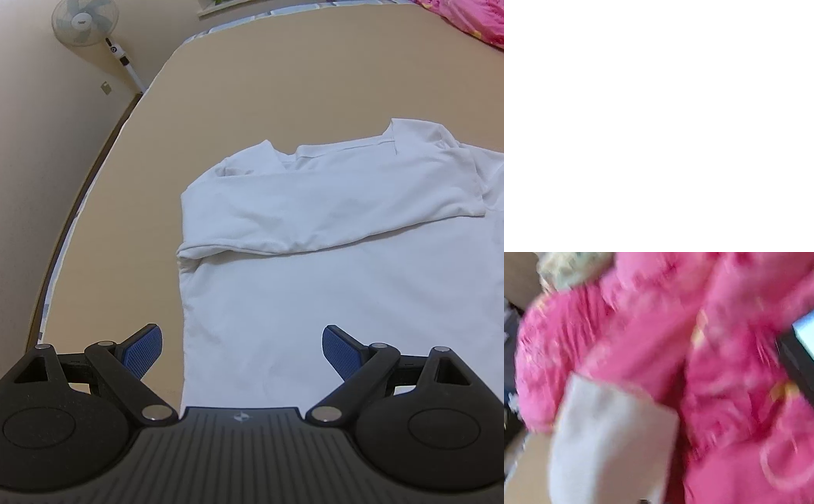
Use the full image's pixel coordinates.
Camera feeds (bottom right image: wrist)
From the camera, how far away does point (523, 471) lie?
3.537 feet

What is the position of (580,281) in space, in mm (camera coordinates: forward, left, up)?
(871, 237, 308)

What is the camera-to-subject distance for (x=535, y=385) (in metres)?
0.960

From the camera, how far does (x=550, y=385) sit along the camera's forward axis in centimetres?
88.1

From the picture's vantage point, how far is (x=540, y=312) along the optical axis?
3.455 ft

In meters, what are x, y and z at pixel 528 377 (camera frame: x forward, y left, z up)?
(1.008, 0.469, 0.022)

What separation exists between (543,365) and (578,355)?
158 mm

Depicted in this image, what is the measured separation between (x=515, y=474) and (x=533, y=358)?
1.903ft

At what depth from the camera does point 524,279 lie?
216.0cm

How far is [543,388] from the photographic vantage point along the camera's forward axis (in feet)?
3.049

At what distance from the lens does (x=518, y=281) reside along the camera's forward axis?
2.142m

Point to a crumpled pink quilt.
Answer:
(739, 330)

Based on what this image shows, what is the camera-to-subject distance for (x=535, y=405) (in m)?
0.963
